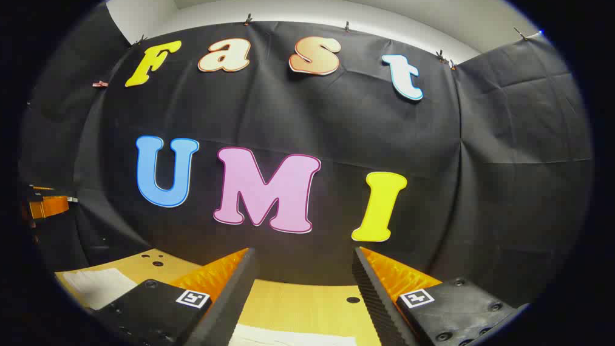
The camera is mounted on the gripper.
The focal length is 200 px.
What's the camera depth reading for the black cloth wall located at (x=340, y=125)? (Unit: inches) Format: JSON
=> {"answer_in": 17.6}
How much distance separates the camera from the spot at (x=338, y=187)? (Unit: inches) Format: JSON
=> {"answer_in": 18.0}
What's the z-distance of the spot at (x=249, y=156) from the camera? (Unit: inches) Format: JSON
=> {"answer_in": 17.1}
Can you tell how far the spot at (x=269, y=97) is from the camera? (Unit: inches) Format: JSON
=> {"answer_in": 16.9}
the depth at the spot at (x=343, y=179)? (Unit: inches) Format: JSON
=> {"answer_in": 18.0}
In this image, is the spot at (x=323, y=277) over 7.7 inches away from the camera? Format: JSON
=> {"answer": true}
